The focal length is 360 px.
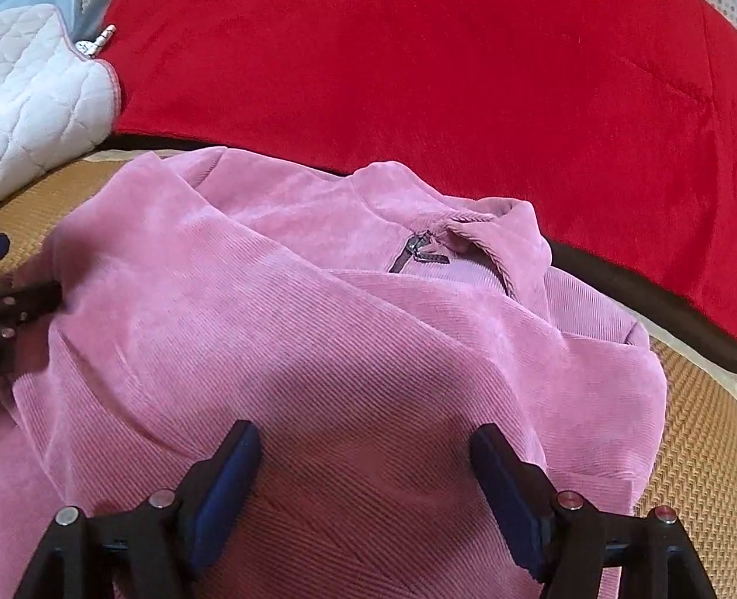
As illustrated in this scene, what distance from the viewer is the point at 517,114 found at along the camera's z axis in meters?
0.341

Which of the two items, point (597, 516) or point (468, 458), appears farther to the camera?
point (468, 458)

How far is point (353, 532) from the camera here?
0.091 meters

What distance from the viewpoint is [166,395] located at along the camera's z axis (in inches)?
4.99

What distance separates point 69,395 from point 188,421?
0.215 feet

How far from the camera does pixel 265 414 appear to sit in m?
0.121

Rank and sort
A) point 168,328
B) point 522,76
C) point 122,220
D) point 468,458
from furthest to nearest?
point 522,76, point 122,220, point 168,328, point 468,458

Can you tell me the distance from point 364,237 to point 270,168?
0.121m

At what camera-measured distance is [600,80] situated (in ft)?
1.008

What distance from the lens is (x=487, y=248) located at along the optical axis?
0.702ft

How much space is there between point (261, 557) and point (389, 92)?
43.1 cm

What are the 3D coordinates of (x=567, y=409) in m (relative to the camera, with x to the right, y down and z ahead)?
(0.098, 0.052, 0.150)

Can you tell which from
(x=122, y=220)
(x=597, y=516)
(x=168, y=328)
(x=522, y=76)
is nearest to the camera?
(x=597, y=516)

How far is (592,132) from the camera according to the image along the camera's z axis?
1.049 feet

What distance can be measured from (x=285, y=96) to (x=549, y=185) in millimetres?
324

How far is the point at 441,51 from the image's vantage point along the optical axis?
35.1 centimetres

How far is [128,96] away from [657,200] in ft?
2.425

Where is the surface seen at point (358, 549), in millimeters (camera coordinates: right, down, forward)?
(-3, 73, 87)

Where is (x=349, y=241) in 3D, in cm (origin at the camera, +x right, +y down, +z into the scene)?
(-1.3, -3.9, 23.7)

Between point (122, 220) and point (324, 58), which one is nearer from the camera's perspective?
point (122, 220)

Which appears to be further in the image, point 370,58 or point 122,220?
point 370,58

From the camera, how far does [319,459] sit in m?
0.109

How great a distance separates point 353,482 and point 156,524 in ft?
0.208
